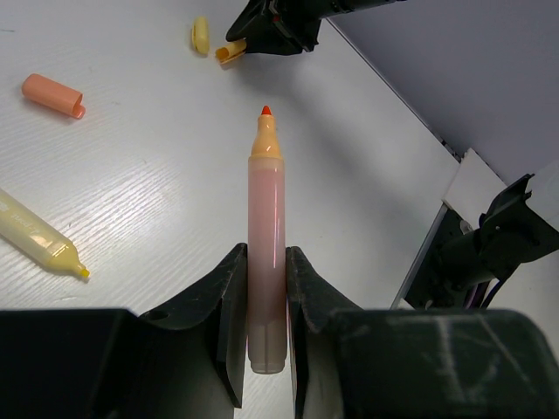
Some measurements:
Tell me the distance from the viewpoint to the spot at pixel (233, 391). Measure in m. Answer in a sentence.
Relative to the camera, the spot at pixel (233, 391) sits at a depth of 0.069 meters.

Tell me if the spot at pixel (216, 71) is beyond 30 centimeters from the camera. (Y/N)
Y

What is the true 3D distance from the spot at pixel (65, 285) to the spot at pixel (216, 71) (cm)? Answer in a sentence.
As the crow flies, the spot at pixel (65, 285) to the spot at pixel (216, 71) is 29.0 centimeters.

